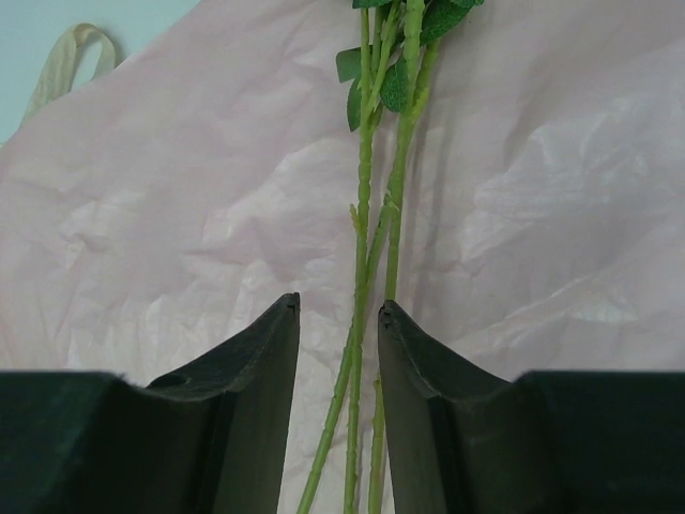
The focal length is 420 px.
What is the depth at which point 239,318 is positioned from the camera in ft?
0.742

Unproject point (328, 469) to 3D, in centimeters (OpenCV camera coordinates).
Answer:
(-0.8, 10.4, 20.4)

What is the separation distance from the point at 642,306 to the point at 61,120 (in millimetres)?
338

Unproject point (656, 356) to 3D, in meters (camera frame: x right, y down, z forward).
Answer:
(0.121, 0.039, 0.161)

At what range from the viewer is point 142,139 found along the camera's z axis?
10.23 inches

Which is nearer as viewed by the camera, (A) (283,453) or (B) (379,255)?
(A) (283,453)

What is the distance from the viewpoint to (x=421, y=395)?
0.065m

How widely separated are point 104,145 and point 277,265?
0.479 ft

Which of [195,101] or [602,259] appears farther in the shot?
[195,101]

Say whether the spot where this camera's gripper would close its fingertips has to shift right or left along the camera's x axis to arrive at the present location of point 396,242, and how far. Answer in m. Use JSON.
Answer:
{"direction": "right", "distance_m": 0.027}

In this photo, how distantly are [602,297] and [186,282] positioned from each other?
0.679 ft

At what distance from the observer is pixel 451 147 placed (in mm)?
196

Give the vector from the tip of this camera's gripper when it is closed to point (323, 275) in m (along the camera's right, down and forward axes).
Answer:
(-0.008, -0.008, 0.064)

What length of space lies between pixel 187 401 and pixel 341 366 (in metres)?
0.166

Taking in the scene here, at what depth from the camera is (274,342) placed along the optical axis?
0.099 metres

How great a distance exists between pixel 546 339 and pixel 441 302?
46 mm

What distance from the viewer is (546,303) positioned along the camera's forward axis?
0.176 meters

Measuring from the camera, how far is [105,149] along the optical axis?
0.868ft

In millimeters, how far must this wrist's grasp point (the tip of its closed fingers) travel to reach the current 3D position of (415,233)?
68

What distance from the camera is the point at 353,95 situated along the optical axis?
0.651 feet

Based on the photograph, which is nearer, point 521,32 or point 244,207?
point 521,32

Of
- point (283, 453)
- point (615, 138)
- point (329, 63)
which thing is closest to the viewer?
point (283, 453)

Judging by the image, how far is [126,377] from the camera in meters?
0.243

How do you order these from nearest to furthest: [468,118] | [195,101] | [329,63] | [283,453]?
[283,453], [468,118], [329,63], [195,101]

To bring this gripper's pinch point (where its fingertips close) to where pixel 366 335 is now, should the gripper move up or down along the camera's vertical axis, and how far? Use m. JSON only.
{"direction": "down", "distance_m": 0.020}

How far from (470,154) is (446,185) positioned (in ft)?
0.057

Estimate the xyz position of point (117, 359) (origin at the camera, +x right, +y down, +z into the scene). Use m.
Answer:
(-0.134, 0.061, 0.246)
